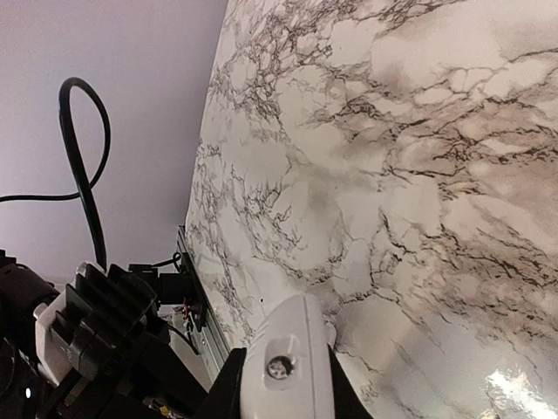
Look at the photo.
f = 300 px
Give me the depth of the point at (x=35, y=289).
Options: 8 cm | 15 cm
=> 15 cm
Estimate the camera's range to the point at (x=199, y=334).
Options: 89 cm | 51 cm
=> 51 cm
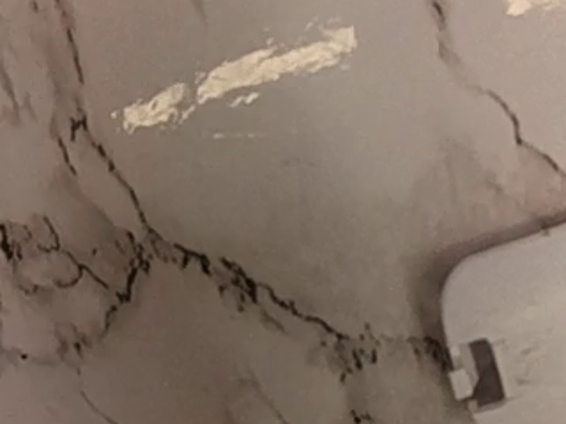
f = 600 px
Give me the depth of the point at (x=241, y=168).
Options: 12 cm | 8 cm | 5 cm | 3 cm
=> 8 cm
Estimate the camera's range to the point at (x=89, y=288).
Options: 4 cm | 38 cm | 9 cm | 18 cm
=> 9 cm
